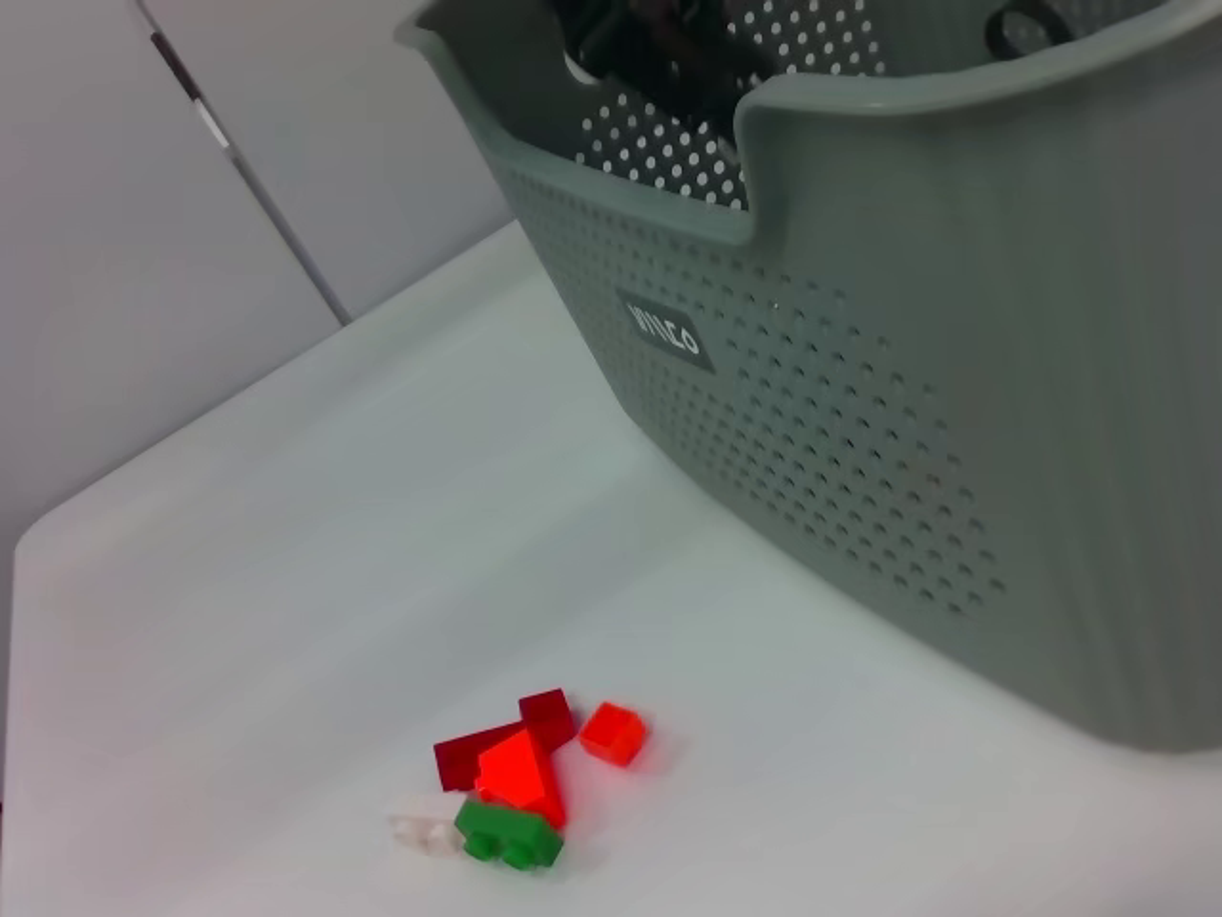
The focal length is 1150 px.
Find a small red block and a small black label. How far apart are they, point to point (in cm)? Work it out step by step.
Small red block: at (613, 734), depth ≈ 36.9 cm
Small black label: at (663, 325), depth ≈ 35.8 cm
Difference in the image plane ≈ 13.0 cm
Depth difference = 36.9 − 35.8 = 1.1 cm
Distance = √(difference in the image plane² + depth difference²) = √(13.0² + 1.1²) = 13.0 cm
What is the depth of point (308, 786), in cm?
43.3
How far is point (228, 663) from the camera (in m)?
0.520
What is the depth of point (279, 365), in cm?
77.5
